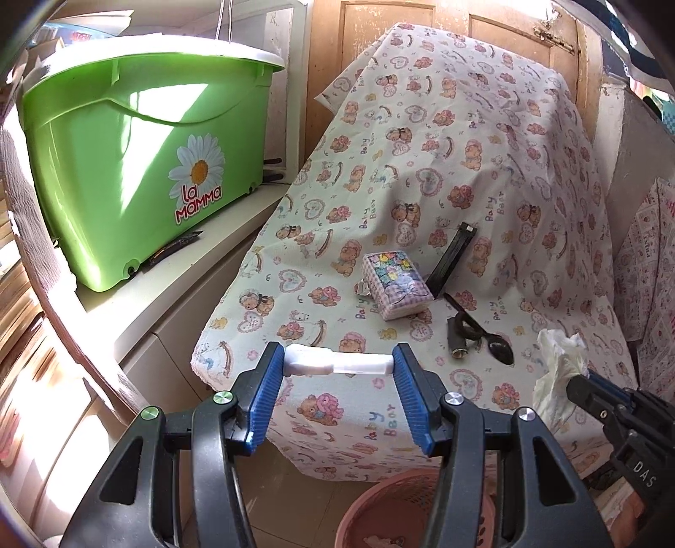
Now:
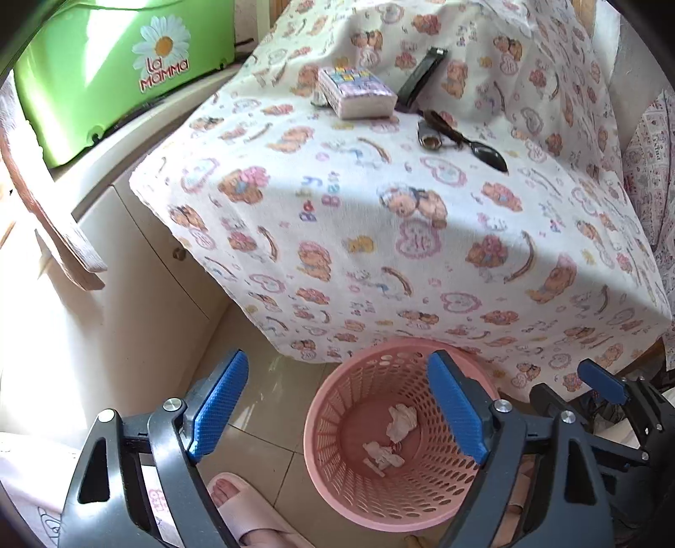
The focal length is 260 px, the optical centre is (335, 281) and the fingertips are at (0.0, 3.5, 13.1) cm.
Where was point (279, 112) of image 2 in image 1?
[326, 299]
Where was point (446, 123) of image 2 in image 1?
[470, 317]
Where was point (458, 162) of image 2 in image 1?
[477, 369]
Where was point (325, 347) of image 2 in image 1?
[344, 471]
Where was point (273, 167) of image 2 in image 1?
[341, 395]
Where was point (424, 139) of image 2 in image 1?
[454, 352]
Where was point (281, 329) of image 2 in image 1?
[309, 460]
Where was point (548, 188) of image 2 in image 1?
[544, 363]
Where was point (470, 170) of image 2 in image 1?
[485, 375]
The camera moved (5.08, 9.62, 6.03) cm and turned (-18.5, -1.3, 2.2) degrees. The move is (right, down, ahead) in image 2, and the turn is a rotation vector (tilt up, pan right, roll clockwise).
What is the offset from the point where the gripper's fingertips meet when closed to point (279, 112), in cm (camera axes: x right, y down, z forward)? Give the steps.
Match in image 1: (326, 299)
Lens distortion: too large to triangulate
Depth by eye ≈ 20.9 cm
Right of the camera ≈ -5.5 cm
Down from the camera ≈ -16.4 cm
Offset = (right, down, depth) - fingertips = (-5.5, -16.4, 20.9) - (0.0, 3.5, 13.1) = (-5.5, -19.9, 7.8) cm
Between the fingers? no
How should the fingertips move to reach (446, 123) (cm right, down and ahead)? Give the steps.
Match in image 1: (470, 317)
Lens distortion: too large to triangulate
Depth by eye ≈ 18.7 cm
Right of the camera ≈ 10.0 cm
Down from the camera ≈ -14.2 cm
Offset = (right, down, depth) - fingertips = (10.0, -14.2, 18.7) - (0.0, 3.5, 13.1) = (10.0, -17.7, 5.6) cm
Between the fingers? no
